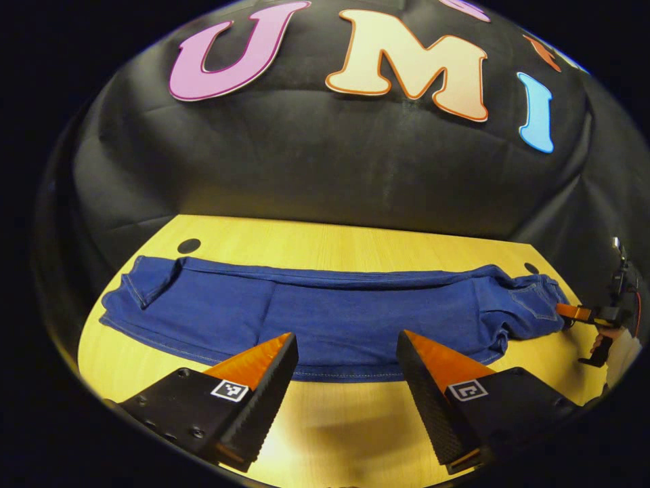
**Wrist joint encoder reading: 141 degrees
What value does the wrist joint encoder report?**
The wrist joint encoder reports 141 degrees.

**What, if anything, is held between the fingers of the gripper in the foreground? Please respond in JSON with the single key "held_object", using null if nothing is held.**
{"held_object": null}

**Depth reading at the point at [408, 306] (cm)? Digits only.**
29.1

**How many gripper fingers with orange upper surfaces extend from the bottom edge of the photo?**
Two fingers

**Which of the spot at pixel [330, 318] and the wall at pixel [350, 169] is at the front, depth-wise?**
spot at pixel [330, 318]

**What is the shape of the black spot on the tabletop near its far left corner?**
Round

